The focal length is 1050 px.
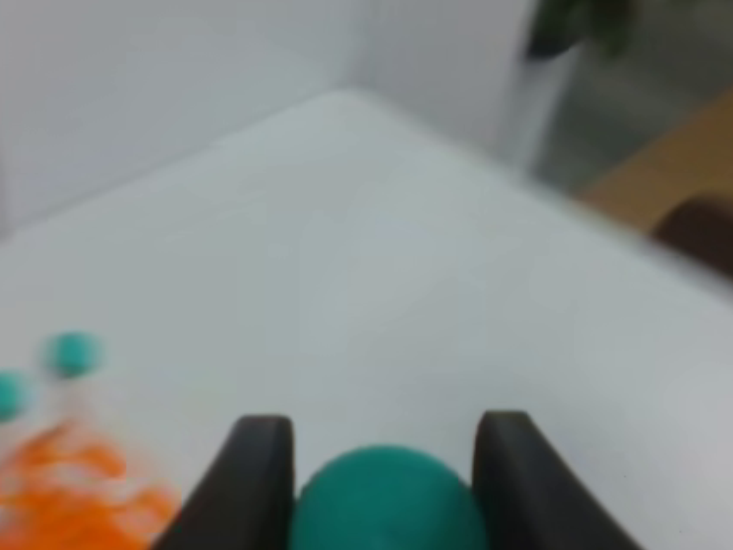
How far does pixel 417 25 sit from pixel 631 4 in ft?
2.242

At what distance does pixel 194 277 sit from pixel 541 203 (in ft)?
0.816

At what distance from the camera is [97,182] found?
648 millimetres

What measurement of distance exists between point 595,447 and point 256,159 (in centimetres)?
30.5

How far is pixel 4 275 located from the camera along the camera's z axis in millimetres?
594

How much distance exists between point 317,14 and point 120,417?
1.127ft

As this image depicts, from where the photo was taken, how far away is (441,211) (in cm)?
69.5

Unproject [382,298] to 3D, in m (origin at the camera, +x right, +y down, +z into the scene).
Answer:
(0.010, 0.014, 0.621)

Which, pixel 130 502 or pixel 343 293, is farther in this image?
pixel 343 293

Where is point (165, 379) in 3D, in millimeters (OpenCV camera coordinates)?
(-105, 54, 549)

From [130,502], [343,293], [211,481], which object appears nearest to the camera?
[211,481]

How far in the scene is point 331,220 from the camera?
67.5cm

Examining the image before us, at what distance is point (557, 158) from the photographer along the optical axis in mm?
2186

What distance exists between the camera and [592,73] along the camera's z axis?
2456 mm

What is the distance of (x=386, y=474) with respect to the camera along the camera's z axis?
10.4 cm

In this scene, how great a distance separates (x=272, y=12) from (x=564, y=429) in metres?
0.335

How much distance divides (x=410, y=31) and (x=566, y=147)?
4.621 ft

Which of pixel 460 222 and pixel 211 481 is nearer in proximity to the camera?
pixel 211 481

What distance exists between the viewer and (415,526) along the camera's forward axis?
100mm

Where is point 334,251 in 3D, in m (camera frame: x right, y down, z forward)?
(-0.020, -0.014, 0.650)

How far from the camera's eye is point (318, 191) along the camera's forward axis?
2.291ft

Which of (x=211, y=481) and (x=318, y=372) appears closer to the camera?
(x=211, y=481)

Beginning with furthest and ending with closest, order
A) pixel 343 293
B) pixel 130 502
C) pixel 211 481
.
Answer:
pixel 343 293
pixel 130 502
pixel 211 481
